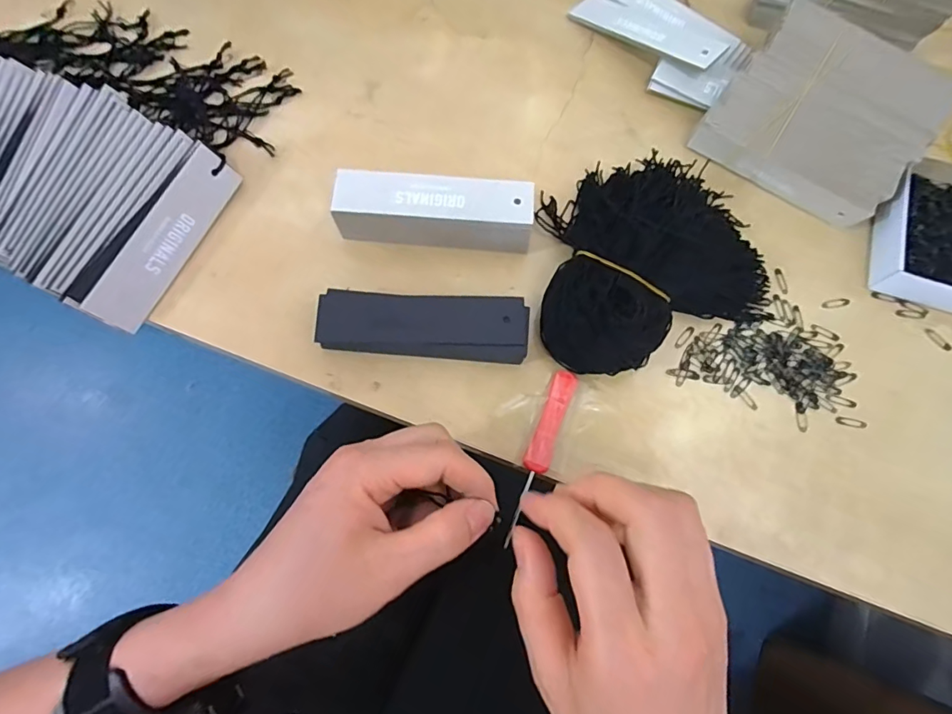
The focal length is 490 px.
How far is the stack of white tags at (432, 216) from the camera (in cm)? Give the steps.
Opposite edges: (330, 204), (533, 218)
True size ≈ 13.5 cm
Size in the image = √((533 - 330)² + (218 - 204)²) = 203 px
Distance = focal length · true size / size in the image = 490 · 13.5 / 203 = 32.6 cm
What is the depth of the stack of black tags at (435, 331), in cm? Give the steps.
Opposite edges: (315, 323), (528, 332)
True size ≈ 13.5 cm
Size in the image = √((528 - 315)² + (332 - 323)²) = 213 px
Distance = focal length · true size / size in the image = 490 · 13.5 / 213 = 31.1 cm
